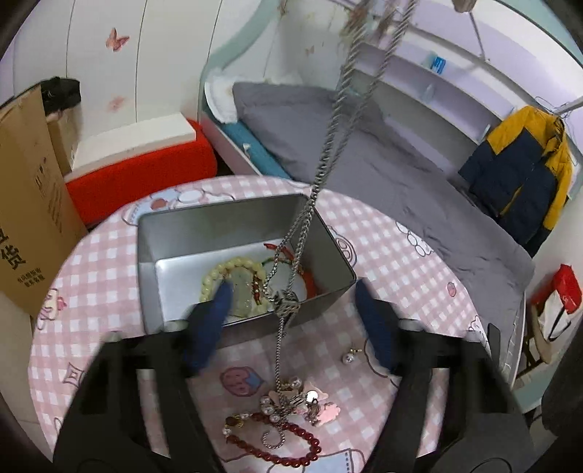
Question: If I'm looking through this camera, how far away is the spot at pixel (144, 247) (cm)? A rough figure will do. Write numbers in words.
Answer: Fourteen centimetres

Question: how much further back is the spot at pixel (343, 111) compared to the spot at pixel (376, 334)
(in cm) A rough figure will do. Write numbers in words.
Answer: One hundred ten centimetres

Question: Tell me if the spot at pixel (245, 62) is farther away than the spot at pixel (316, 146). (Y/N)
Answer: Y

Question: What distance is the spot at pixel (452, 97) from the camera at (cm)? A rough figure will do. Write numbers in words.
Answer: Ninety-nine centimetres

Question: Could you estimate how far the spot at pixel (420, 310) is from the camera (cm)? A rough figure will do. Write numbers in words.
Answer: Twenty-two centimetres

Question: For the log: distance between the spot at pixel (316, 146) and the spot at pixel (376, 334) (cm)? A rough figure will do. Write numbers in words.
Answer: Eighty-five centimetres

